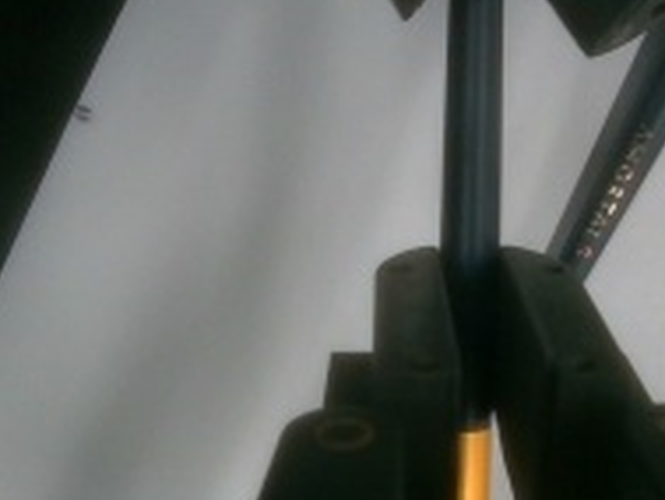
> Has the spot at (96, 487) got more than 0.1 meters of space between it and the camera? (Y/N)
Y
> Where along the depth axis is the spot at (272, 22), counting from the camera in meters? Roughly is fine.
0.15
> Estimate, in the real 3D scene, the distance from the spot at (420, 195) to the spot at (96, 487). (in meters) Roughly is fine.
0.09
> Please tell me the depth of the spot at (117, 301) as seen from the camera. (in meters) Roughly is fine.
0.16
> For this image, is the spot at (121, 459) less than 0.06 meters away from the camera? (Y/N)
N
